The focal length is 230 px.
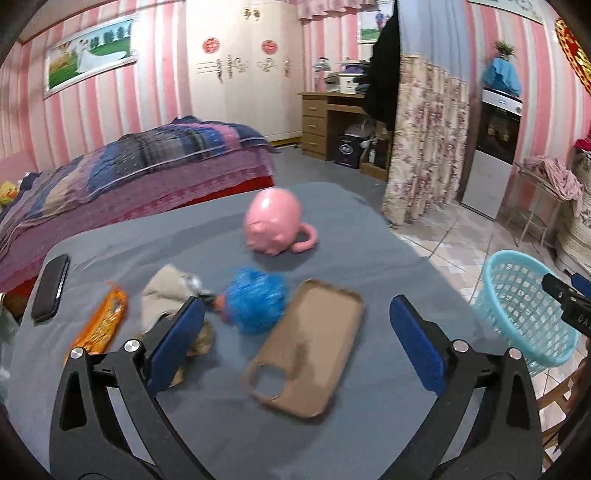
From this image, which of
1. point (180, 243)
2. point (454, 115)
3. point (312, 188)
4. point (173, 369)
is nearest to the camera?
point (173, 369)

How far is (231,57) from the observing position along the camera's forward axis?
191.6 centimetres

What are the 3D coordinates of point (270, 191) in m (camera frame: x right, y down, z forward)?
(-0.034, -0.060, 0.311)

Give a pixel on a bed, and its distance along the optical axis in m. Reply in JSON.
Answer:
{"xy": [129, 170], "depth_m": 0.846}

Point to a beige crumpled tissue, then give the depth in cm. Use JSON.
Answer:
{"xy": [166, 292], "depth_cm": 22.9}

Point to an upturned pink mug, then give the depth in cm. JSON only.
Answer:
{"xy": [275, 222], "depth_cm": 28.8}

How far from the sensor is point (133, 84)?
5.791 feet

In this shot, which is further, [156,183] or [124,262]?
[156,183]

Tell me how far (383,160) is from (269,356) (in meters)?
1.990

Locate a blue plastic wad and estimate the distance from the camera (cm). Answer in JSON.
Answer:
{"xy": [255, 301], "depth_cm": 18.5}

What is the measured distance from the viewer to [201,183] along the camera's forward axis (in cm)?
109.3

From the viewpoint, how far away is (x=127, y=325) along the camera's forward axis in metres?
0.205

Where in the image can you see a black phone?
(52, 288)

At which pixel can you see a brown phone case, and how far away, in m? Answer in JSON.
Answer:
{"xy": [307, 351], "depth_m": 0.196}

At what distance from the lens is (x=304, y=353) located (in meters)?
0.194

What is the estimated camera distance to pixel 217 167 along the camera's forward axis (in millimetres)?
1112

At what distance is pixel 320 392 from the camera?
6.35 inches

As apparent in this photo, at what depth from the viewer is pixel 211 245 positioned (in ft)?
1.074

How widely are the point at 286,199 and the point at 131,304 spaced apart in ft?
0.838

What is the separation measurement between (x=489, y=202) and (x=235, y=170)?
6.148ft

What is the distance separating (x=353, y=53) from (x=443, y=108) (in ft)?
5.655

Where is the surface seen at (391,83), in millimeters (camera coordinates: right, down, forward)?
(659, -1044, 1214)

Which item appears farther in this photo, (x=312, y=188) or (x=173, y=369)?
(x=312, y=188)
